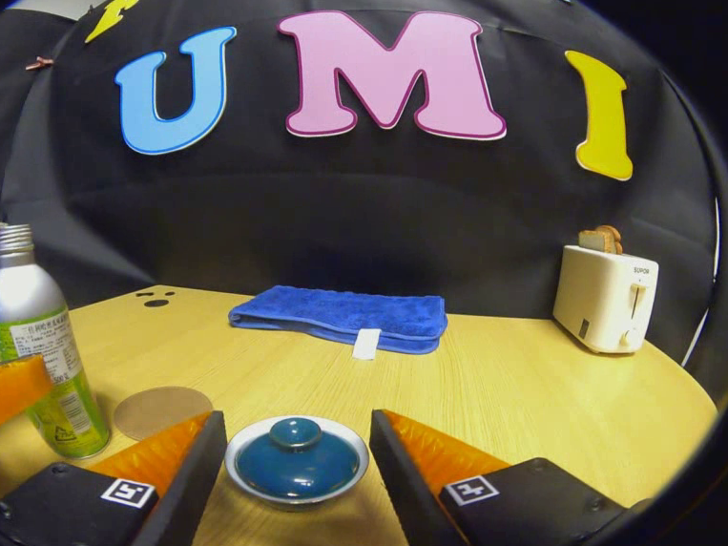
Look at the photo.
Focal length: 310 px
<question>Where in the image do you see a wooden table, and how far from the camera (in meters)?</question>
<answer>523,391, 0.29 m</answer>
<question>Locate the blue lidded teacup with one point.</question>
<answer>295,458</answer>
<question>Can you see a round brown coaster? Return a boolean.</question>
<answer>True</answer>
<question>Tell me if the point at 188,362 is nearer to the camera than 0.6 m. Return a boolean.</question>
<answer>True</answer>
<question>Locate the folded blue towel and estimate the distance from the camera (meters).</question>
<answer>343,316, 0.50 m</answer>
